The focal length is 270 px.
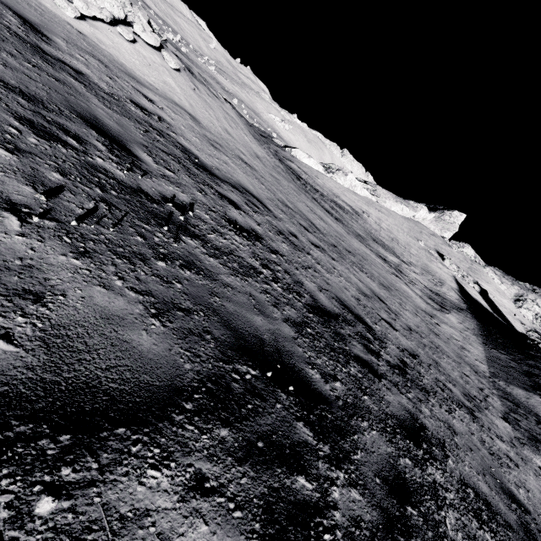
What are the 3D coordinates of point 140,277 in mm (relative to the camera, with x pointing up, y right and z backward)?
(-59, -1060, -2209)

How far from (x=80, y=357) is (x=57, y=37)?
25.9ft

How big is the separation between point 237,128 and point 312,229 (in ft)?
22.0

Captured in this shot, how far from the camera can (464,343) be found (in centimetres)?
1473

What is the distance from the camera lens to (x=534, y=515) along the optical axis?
16.7ft

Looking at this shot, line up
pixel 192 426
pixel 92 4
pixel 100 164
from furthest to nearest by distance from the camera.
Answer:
pixel 92 4, pixel 100 164, pixel 192 426

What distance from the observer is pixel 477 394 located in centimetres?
941

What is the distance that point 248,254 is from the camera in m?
4.40

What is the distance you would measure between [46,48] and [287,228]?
610 cm

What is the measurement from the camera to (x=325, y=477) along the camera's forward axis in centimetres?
194

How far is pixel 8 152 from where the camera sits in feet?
7.43

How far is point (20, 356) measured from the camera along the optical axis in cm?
127

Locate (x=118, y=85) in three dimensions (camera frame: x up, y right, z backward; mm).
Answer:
(4300, -3532, -6297)

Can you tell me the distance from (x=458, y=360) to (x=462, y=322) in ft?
30.4

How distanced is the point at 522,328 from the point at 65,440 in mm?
44141

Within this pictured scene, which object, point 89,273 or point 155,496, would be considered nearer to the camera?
point 155,496

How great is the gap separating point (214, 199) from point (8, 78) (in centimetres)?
297

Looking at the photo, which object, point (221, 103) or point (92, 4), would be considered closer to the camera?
point (92, 4)

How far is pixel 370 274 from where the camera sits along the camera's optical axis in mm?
11883

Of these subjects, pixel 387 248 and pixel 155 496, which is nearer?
pixel 155 496

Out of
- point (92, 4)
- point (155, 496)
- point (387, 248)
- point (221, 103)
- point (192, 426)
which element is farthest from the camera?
point (387, 248)

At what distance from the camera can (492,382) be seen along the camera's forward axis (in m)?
12.6

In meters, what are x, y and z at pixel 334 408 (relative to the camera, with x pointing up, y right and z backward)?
(-1.39, 0.64, -2.72)
